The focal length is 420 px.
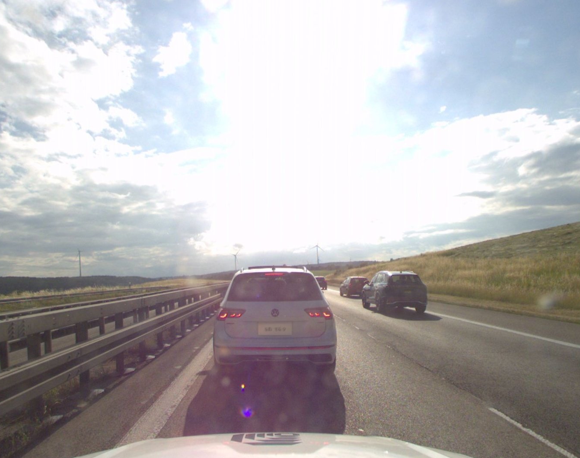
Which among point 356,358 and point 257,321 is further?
point 356,358

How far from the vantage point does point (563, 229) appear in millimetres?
75519

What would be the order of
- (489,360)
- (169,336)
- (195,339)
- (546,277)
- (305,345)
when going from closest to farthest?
1. (305,345)
2. (489,360)
3. (195,339)
4. (169,336)
5. (546,277)

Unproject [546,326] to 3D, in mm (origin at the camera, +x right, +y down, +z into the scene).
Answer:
(7303, 2785, 12398)

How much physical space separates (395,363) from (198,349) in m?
4.00

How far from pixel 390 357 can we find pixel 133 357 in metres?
5.21

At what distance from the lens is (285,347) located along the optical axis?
5464mm

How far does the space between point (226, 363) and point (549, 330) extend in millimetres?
9805

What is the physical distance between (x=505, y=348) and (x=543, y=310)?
1071 centimetres

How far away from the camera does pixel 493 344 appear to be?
8886 mm

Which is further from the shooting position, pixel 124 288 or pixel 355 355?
pixel 124 288

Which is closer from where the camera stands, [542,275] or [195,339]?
[195,339]

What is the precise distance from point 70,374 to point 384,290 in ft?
44.0

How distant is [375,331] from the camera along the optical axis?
1092 centimetres

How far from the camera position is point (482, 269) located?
140 ft

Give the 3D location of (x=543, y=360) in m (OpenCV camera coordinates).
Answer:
(4.26, 2.22, 7.23)

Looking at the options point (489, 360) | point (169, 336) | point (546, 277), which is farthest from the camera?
point (546, 277)

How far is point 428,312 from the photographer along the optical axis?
55.7ft

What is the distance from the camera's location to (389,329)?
1139 cm

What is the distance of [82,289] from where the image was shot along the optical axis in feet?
116

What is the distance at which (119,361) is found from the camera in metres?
6.90

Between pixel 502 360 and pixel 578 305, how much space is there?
1273 cm

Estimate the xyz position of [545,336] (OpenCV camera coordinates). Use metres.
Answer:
(6.06, 2.56, 10.29)
